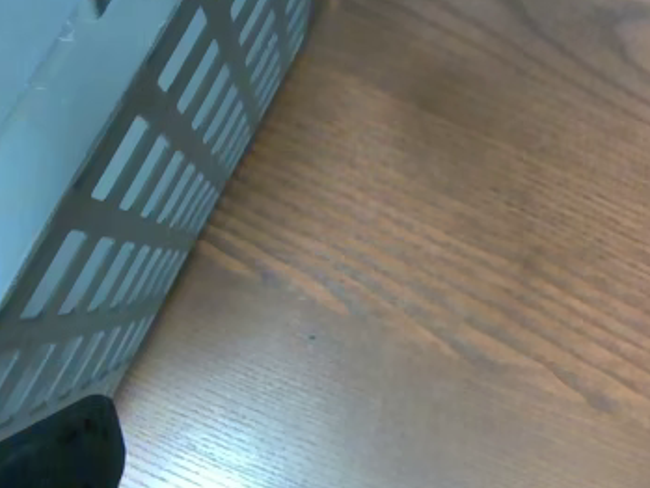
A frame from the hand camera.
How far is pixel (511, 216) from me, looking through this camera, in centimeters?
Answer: Maybe 38 cm.
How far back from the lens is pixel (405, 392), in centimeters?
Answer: Depth: 38 cm.
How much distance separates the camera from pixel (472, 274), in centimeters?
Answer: The camera is 38 cm from pixel (472, 274).
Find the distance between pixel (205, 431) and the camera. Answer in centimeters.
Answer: Pixel (205, 431) sits about 38 cm away.
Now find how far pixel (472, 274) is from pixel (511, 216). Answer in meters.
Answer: Approximately 0.05 m.
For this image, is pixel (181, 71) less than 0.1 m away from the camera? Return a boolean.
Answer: false
